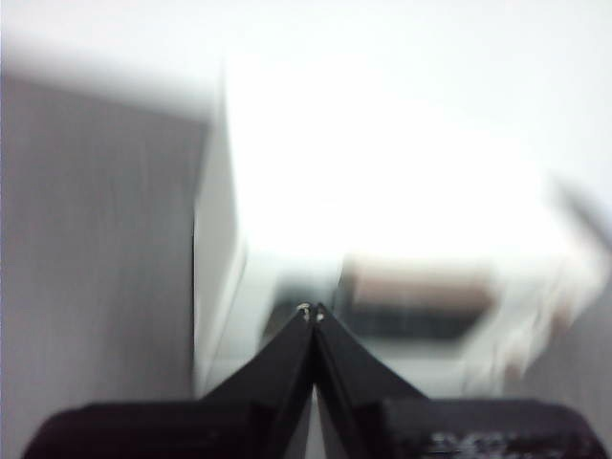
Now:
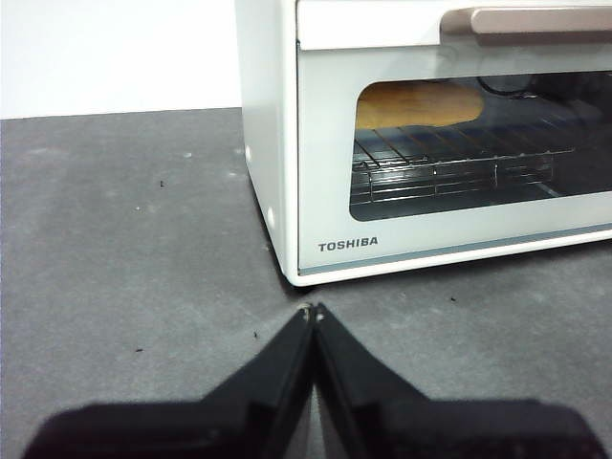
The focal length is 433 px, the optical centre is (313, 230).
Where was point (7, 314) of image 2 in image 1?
out of view
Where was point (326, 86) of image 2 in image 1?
[254, 281]
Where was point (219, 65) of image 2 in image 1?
[194, 87]
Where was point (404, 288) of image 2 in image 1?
hidden
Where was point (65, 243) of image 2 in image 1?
[20, 269]
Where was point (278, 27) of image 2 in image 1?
[231, 248]
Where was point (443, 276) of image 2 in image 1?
hidden
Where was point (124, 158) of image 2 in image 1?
[84, 169]
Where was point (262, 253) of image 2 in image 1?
[184, 318]
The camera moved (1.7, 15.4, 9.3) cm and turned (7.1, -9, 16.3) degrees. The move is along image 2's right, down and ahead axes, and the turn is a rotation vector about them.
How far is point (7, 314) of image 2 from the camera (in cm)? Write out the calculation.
Same point in image 1: out of view, so can't triangulate
Depth ≈ 29.7 cm
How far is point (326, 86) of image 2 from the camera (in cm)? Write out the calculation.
Same point in image 1: (254, 281)
Lens distortion: small
With the camera's turn undone = (254, 281) rotated by (-7.1, 9, -16.3) degrees = (346, 341)
Parallax in y = 341 - 86 = 255 px
Pixels from centre = 341 - 230 = 111 px
Depth = (focal length × move down - pixels from centre × move ahead) / parallax = (433 × 15.4 - 111 × 9.3) / 255 = (6668.2 - 1032.3) / 255 = 5635.9 / 255 = 22.1 cm
